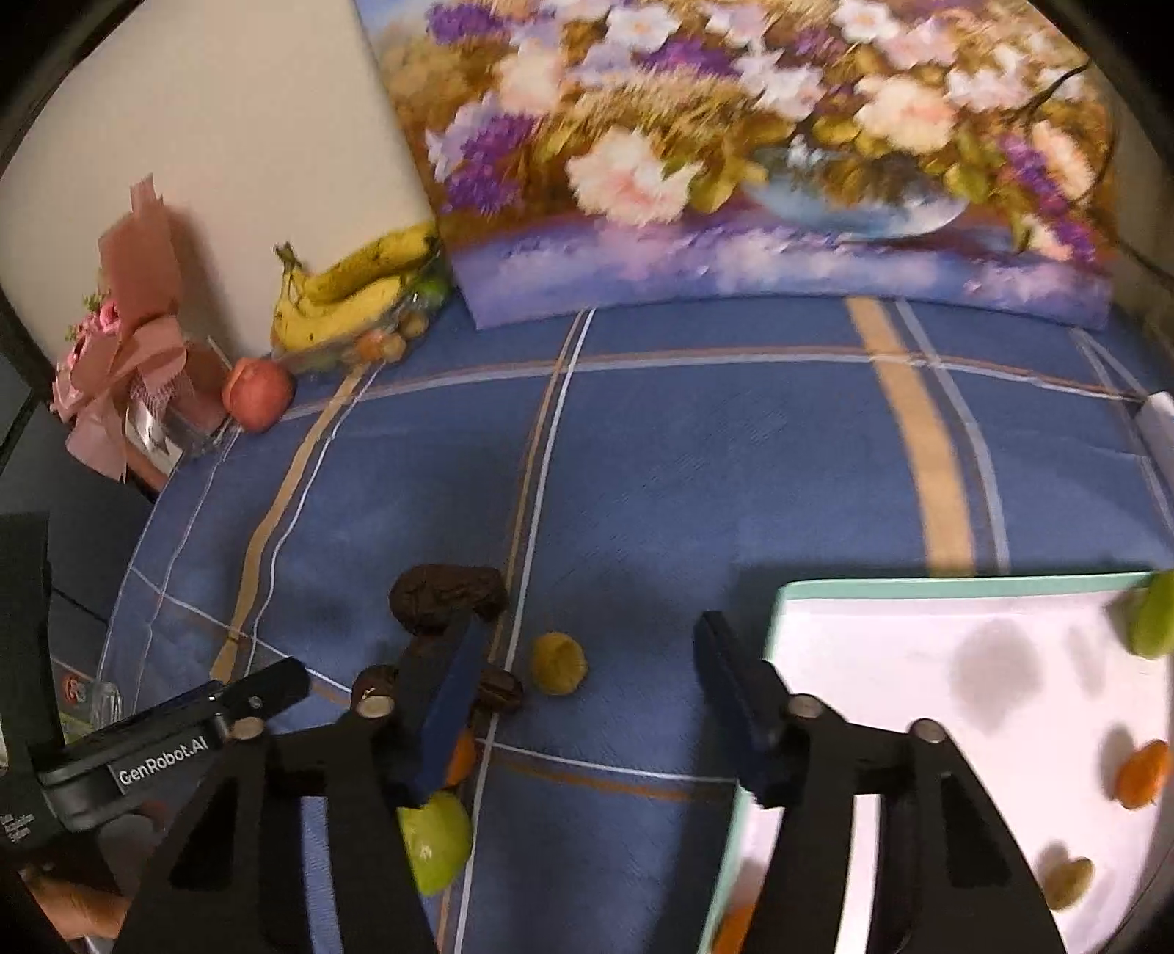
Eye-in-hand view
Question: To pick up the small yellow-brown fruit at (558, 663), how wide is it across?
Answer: 2.4 centimeters.

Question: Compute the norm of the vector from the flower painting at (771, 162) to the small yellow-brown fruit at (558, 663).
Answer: 31.0 centimeters.

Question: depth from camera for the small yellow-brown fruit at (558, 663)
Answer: 17.0 centimeters.

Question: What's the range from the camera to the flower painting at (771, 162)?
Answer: 20.7 centimeters.

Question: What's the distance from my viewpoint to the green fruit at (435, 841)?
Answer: 12.9 centimeters.

